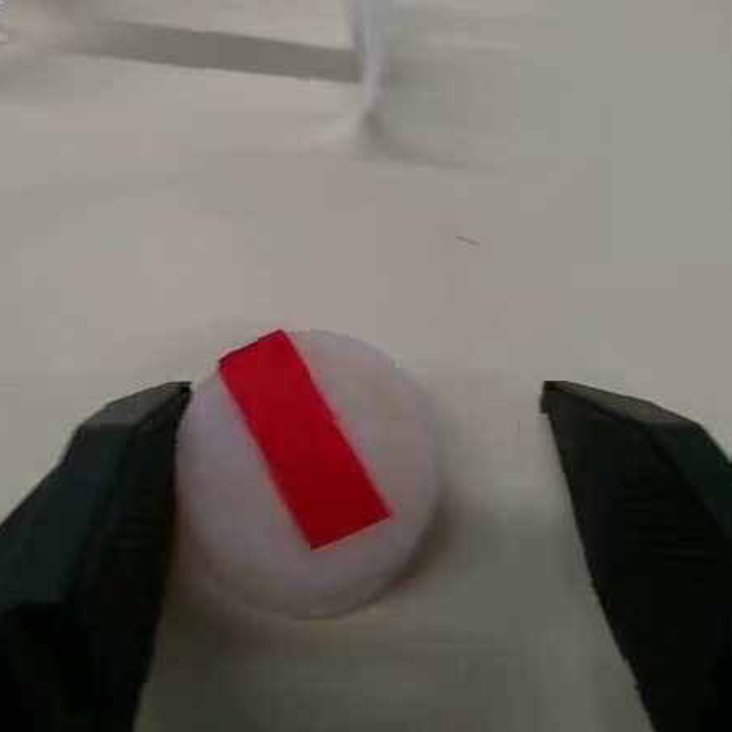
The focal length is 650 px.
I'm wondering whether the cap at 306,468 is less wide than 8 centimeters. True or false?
true
